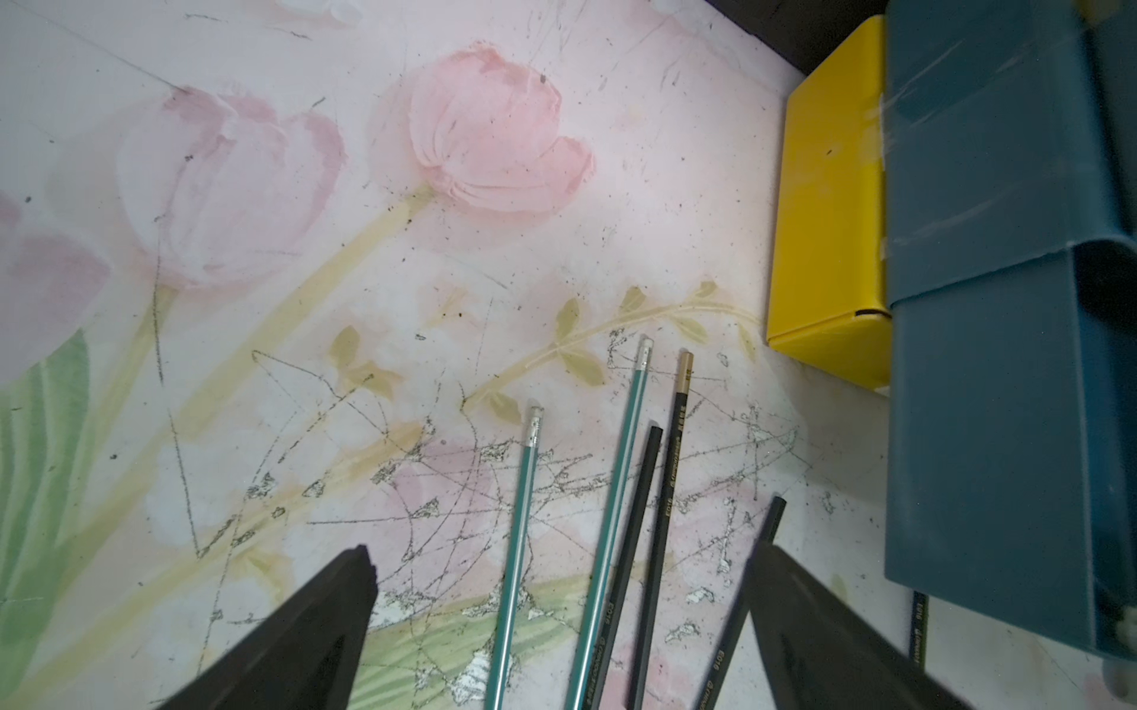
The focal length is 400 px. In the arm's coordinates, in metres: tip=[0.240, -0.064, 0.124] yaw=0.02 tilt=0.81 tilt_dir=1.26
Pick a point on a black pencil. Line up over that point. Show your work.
Black pencil: pixel (601, 657)
Spot straight below the gripper: (489, 520)
Gap right in the picture ≈ 0.057 m
Gap up in the picture ≈ -0.060 m
Picture right, in the arm's axes = (cos(yaw), sin(yaw)) = (cos(0.02), sin(0.02)) = (1.000, 0.020)
Picture up, in the arm's axes = (-sin(yaw), cos(yaw)) = (-0.020, 1.000)
Move = gap right × picture right + gap up × picture up = 0.057 × (1.000, 0.020) + (-0.060) × (-0.020, 1.000) = (0.058, -0.059) m
New position = tip + move = (0.240, -0.064) + (0.058, -0.059) = (0.298, -0.123) m
Length of the move = √(0.058² + (-0.059)²) = 0.083 m
Already lined up (within 0.02 m)? 0.083 ≥ 0.02, so no
